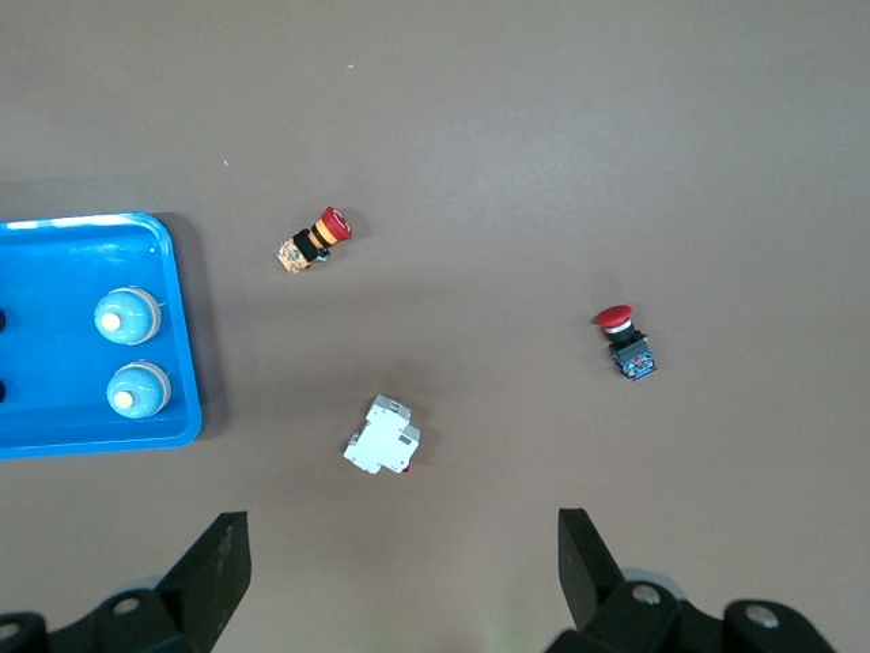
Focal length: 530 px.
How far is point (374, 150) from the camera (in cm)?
55.7
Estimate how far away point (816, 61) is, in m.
0.530
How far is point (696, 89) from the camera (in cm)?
53.7
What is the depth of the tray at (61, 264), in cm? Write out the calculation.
Actual size ≈ 26.4 cm
Opposite edges: (86, 216), (101, 451)
Apparent size = √((101 − 86)² + (451 − 216)²) = 235 px
Distance = focal length × actual size / apparent size = 530 × 26.4 / 235 = 59.5 cm
